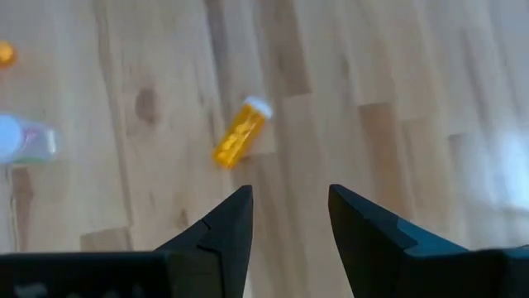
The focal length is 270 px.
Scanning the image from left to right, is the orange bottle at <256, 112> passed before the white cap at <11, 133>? no
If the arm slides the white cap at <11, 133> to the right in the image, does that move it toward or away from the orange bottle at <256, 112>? toward
